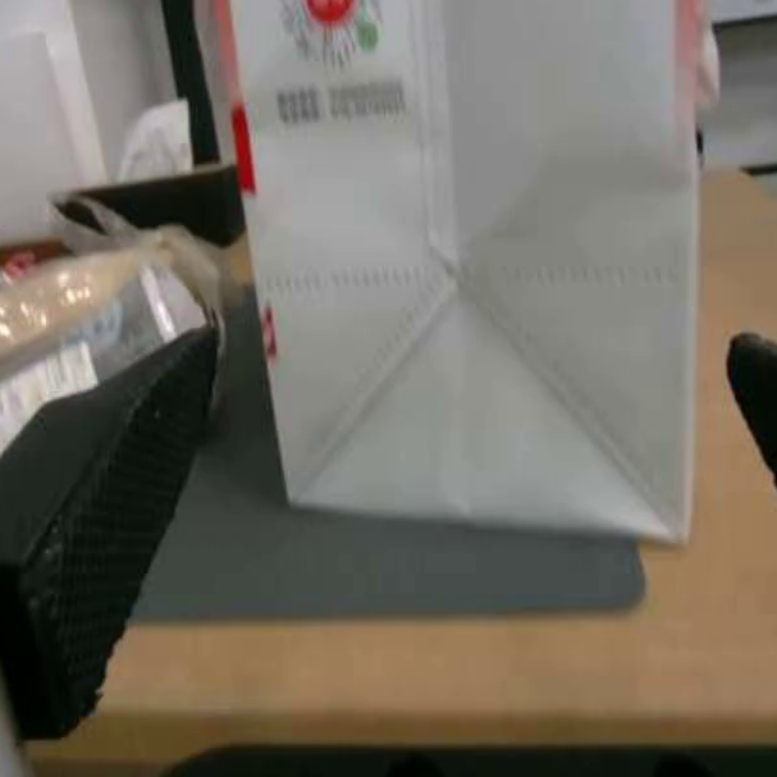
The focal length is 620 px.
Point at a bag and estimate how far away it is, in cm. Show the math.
Position in the image: (460, 37)
Opposite edges: (246, 198), (695, 198)
Size in pixels = 695 - 246 = 449 px
True size: about 18.8 cm
Depth = focal length * true size / size in pixels = 620 * 18.8 / 449 = 26.0 cm
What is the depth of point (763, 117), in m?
2.736
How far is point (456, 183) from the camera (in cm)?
25.7
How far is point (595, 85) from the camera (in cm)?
22.6
